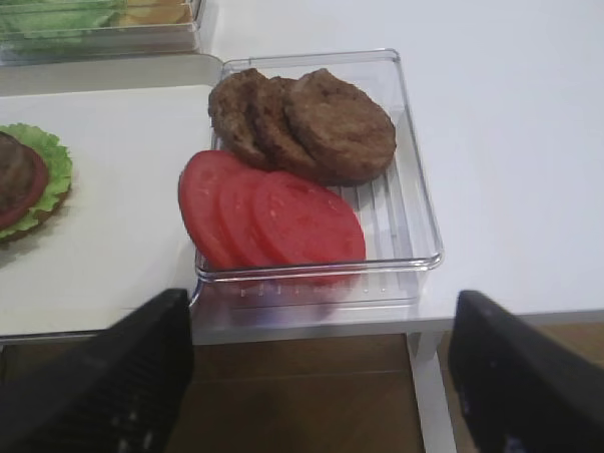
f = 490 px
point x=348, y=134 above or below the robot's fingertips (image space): above
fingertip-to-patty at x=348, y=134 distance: 21.7 centimetres
